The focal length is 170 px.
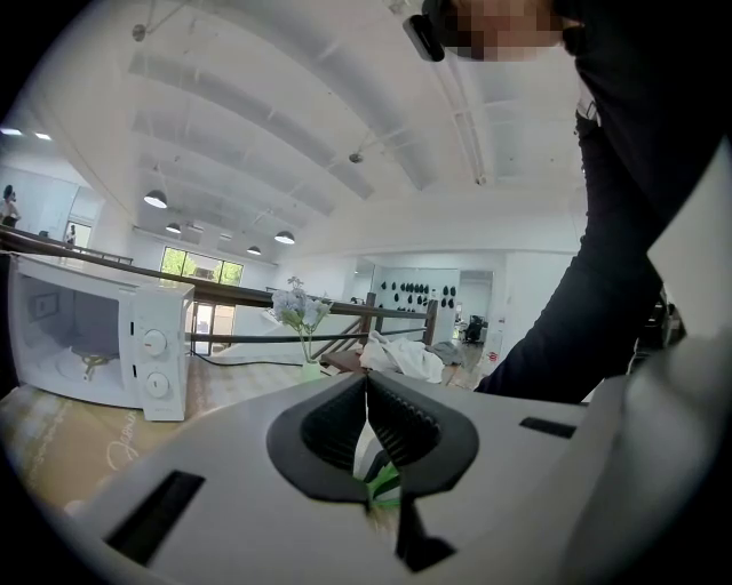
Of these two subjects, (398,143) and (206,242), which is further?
(206,242)

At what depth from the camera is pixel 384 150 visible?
7.356 feet

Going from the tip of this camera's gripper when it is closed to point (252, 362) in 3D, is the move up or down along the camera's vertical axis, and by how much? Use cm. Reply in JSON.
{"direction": "down", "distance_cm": 21.4}

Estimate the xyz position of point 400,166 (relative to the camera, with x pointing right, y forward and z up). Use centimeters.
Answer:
(60.6, 254.0, 211.4)

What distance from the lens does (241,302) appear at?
65.0 centimetres

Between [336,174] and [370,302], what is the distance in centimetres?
273.4

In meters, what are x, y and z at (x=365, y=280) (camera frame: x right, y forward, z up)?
(0.008, 5.366, 0.308)

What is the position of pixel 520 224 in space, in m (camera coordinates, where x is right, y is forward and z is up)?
(2.434, 2.065, 1.032)

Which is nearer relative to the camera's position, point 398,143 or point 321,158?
point 398,143

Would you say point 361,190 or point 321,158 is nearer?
point 321,158

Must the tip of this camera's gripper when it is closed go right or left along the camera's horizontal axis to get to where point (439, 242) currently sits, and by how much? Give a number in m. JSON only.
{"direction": "right", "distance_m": 1.307}

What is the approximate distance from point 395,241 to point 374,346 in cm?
294.0

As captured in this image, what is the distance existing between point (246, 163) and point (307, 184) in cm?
145.4

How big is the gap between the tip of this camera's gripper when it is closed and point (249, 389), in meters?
0.487

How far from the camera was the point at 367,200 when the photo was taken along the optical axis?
12.816ft

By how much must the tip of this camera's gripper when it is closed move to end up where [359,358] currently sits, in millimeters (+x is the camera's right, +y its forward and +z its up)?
(-37, 761, -304)

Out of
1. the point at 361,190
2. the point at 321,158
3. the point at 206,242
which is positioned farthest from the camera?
the point at 206,242

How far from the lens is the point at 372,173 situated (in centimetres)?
309.2

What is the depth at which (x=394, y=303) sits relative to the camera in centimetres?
516.7

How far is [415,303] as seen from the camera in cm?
476.4

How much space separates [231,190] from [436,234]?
4.986 meters

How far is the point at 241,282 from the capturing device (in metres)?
4.922

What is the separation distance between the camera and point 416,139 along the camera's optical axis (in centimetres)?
204.5

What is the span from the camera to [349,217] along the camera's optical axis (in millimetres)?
4229

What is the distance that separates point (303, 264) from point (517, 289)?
218.83 inches

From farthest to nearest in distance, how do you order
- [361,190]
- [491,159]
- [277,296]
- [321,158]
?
[361,190], [321,158], [491,159], [277,296]

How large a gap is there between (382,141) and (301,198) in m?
2.554
